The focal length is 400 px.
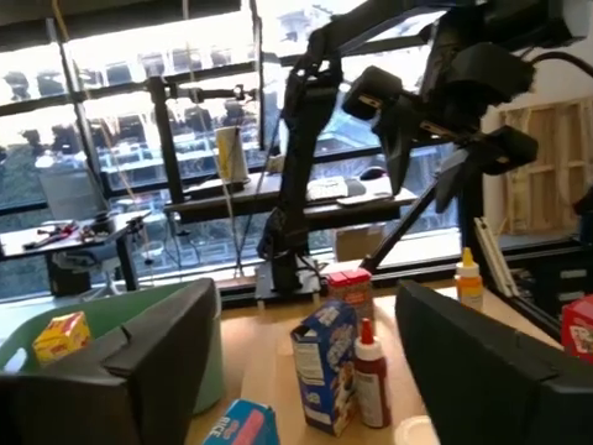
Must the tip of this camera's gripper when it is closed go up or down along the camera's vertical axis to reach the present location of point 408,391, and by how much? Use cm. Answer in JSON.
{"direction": "down", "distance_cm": 18.1}

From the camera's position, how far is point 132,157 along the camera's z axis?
3277mm

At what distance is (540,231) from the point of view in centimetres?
353.9

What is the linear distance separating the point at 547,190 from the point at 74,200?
3812mm

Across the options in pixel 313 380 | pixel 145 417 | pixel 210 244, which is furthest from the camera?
pixel 210 244

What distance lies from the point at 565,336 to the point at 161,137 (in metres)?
1.138

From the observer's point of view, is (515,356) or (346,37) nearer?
(515,356)

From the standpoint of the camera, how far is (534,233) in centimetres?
354.3

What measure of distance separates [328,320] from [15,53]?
369.5cm

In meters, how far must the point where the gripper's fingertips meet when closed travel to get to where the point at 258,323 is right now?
0.619

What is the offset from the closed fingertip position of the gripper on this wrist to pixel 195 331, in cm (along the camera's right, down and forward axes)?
(-2.4, 0.4, -2.4)

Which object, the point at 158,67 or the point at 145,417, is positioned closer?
the point at 145,417

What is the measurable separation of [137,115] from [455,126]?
10.770 feet

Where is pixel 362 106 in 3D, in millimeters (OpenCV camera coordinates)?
(64, -114, 402)

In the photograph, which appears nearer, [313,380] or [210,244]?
[313,380]

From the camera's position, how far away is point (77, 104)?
3.093 meters

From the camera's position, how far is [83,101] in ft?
10.256

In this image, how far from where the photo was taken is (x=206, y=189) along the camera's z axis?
1.351m

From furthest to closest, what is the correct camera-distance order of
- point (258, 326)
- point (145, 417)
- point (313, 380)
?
1. point (258, 326)
2. point (313, 380)
3. point (145, 417)

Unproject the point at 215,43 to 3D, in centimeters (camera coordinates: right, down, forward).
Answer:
(-62.7, -137.4, 304.5)

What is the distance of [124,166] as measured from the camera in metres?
3.278

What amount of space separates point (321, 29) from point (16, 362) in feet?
1.946

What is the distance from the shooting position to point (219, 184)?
55.54 inches

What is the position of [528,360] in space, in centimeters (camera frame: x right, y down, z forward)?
(3.7, 2.2, 6.6)

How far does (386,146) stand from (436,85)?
0.229ft

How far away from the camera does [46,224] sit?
2.315 m

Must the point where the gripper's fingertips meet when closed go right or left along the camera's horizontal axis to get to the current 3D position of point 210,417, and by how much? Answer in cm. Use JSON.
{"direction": "left", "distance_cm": 10.7}
